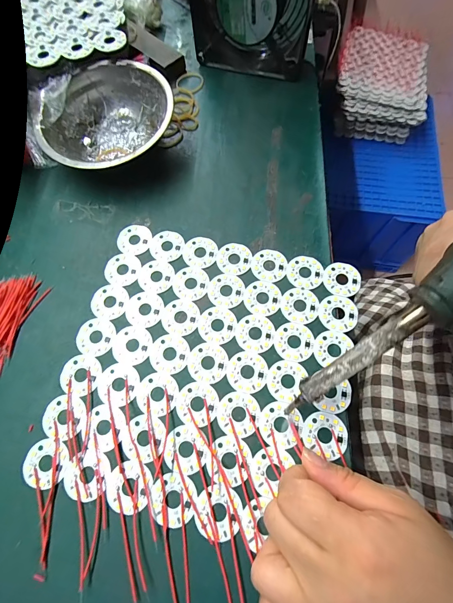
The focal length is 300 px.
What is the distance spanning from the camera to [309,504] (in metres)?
0.158

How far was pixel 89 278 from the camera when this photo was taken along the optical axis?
0.863 feet

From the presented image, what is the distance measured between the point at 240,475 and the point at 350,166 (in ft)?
3.142

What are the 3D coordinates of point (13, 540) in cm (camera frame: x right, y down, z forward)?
(-13.8, 15.5, 19.6)

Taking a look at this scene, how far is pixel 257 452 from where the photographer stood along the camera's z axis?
0.688 ft

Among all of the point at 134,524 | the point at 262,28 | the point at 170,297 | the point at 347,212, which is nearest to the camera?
the point at 134,524

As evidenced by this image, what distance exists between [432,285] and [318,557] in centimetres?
15.3

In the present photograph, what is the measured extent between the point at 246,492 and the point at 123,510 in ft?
0.267

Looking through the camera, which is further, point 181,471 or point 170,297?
point 170,297

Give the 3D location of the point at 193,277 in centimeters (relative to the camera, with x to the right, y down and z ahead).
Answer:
(-2.8, -2.1, 26.0)

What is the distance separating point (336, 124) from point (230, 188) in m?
0.817

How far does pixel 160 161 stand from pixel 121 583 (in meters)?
0.337

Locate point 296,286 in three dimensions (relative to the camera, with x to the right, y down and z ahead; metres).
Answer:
(0.058, -0.013, 0.254)

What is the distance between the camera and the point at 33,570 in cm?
18.9

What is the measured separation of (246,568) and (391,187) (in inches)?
38.26

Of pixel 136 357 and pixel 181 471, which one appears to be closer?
pixel 181 471

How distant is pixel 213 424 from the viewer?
0.712 ft

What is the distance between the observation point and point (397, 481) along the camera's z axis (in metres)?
0.242

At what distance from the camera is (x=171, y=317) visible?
0.247 meters

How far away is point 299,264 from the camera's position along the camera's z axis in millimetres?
261

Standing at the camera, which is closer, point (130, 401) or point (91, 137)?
point (130, 401)

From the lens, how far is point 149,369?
232mm

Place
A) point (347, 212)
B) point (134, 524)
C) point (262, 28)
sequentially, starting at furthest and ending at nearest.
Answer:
point (347, 212), point (262, 28), point (134, 524)
